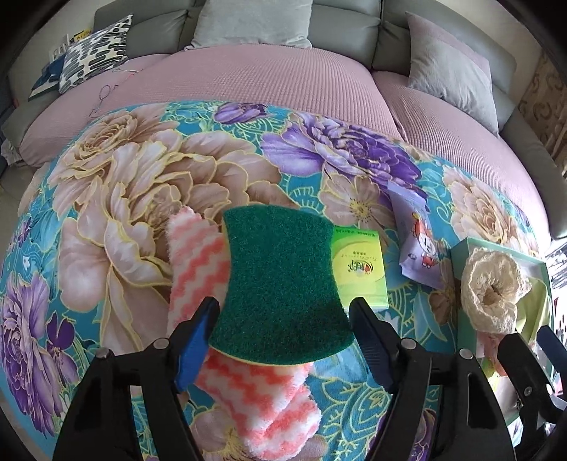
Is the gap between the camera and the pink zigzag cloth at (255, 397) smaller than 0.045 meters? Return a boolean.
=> false
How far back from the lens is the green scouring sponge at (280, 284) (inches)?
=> 4.4 inches
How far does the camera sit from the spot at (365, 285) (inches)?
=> 5.6 inches
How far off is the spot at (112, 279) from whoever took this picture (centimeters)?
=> 14.7 centimeters
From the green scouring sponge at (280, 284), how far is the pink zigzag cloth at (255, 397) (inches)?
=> 2.6 inches
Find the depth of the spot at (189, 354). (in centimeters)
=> 7.1 centimeters
